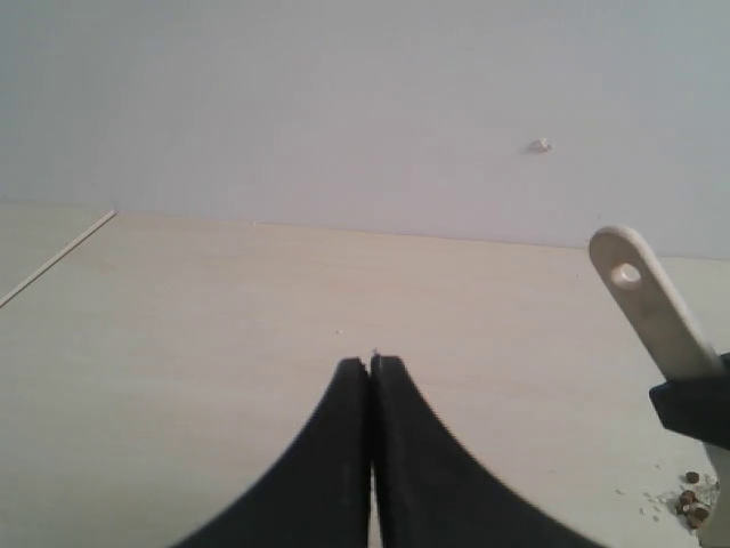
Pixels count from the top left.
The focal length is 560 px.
Prompt: For this image, determine the depth of the surface at x=536, y=217. I need it in m.
Response: 0.676

Prompt: How far is the reddish-brown beans at x=689, y=499 from me, looking through this camera (m)?
Response: 0.363

Prompt: What margin of depth does the surface at x=496, y=346 have over the surface at x=217, y=405 (m)?
Response: 0.081

Prompt: What distance separates the surface at x=421, y=199 from the camera (m)?
Response: 0.676

Prompt: The surface at x=311, y=472 from the reddish-brown beans at x=689, y=499, distance (m)?
Response: 0.383

